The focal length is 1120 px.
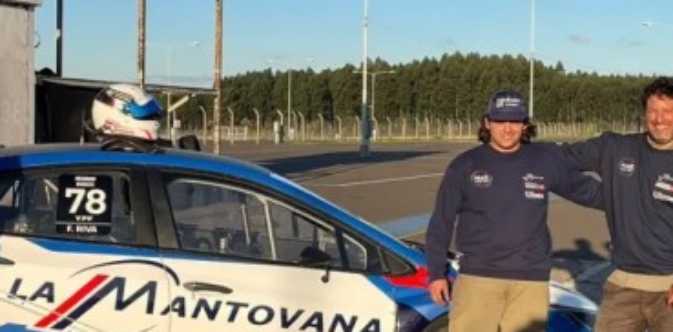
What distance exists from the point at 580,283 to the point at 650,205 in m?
6.15

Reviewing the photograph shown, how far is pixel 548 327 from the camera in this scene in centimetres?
552

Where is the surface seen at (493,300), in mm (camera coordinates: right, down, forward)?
(707, 607, 5123)

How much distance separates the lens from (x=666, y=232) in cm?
518

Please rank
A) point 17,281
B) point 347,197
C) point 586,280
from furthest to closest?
point 347,197 > point 586,280 > point 17,281

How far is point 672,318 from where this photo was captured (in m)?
5.24

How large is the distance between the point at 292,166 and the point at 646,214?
2896 cm

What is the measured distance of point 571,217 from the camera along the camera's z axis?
1826 cm

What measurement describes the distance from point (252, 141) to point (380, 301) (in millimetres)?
70856

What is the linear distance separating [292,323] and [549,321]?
1.29 m

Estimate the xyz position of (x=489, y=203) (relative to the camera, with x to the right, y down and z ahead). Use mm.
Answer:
(690, 170, 5134)

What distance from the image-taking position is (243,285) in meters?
5.17

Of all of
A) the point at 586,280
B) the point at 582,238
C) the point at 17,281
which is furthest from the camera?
the point at 582,238

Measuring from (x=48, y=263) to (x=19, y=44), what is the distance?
31.3 ft

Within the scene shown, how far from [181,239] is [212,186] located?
327 mm

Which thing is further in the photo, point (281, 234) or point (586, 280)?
point (586, 280)

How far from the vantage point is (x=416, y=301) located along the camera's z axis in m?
5.36

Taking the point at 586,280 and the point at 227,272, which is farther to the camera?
the point at 586,280

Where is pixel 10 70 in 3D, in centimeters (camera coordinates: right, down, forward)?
(-409, -120, 1382)

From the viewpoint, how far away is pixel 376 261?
5384 mm

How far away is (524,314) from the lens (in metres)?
5.17

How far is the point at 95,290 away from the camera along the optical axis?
5040 millimetres

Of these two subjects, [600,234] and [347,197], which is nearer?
[600,234]
